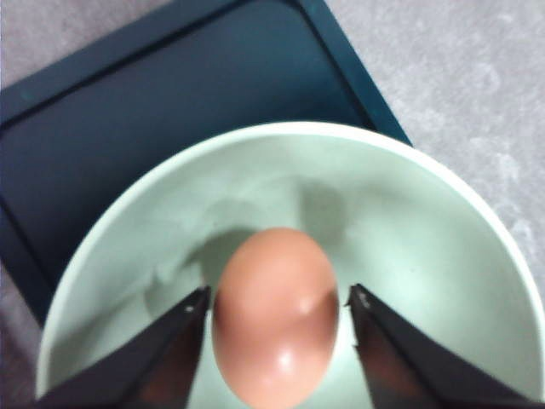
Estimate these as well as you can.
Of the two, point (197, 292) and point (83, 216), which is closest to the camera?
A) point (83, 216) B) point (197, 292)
B) point (197, 292)
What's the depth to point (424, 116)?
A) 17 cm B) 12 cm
A) 17 cm
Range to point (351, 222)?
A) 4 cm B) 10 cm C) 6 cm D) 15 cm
D) 15 cm
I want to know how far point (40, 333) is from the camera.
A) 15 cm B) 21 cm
A) 15 cm
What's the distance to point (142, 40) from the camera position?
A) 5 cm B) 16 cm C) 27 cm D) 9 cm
B) 16 cm
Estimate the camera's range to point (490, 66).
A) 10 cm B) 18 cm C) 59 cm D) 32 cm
B) 18 cm
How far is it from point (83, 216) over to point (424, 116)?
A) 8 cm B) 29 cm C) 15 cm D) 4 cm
C) 15 cm
